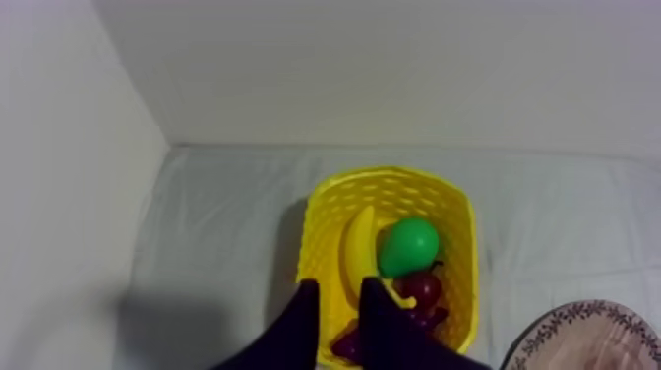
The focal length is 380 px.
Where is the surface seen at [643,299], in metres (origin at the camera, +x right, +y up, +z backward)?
(0.486, -0.173, -0.421)

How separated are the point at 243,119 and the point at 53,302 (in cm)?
39.2

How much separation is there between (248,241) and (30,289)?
12.37 inches

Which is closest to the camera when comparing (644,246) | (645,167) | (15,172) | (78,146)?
(15,172)

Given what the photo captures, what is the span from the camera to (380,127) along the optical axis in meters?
0.578

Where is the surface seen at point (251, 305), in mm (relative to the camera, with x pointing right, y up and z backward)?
(-106, -158, -489)

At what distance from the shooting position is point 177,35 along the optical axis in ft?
1.502

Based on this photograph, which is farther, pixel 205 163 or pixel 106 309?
pixel 205 163

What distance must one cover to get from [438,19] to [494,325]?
0.395m

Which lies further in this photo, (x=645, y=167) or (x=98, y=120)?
(x=645, y=167)

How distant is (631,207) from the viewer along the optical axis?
50.6cm

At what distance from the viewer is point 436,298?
43.2cm

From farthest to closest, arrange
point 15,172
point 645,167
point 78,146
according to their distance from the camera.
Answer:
point 645,167, point 78,146, point 15,172

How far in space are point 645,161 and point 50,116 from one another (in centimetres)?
95.6

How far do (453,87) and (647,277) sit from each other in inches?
17.48

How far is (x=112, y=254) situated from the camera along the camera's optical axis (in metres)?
0.461

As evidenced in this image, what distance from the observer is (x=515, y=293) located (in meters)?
0.464

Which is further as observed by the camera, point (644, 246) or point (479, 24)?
point (644, 246)

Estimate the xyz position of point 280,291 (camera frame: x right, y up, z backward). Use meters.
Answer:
(-0.066, -0.139, -0.496)

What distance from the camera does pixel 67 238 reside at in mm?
366

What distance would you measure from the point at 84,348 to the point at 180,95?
1.301 feet

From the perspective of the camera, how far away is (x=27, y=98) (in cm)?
30.5

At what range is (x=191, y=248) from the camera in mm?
538
